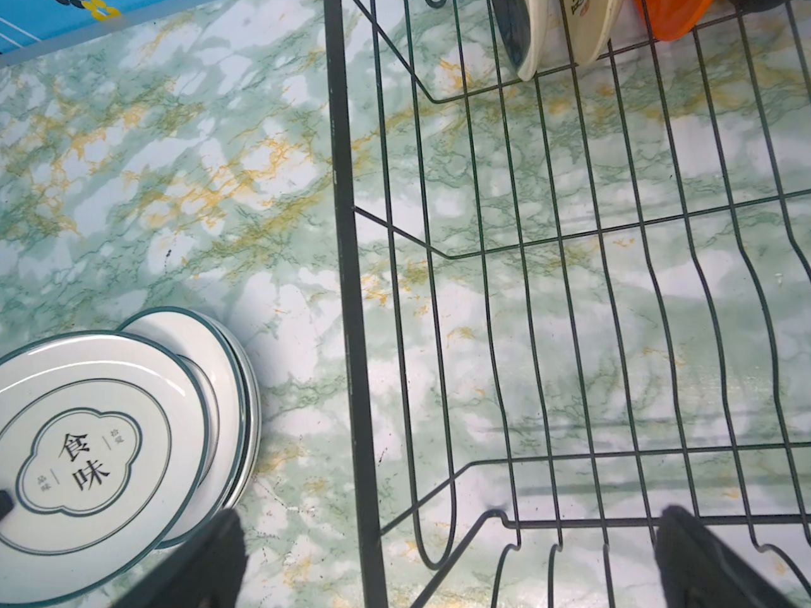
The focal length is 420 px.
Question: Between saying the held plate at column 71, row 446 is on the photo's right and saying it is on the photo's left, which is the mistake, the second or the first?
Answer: the first

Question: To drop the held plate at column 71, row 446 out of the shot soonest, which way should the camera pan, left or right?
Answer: right

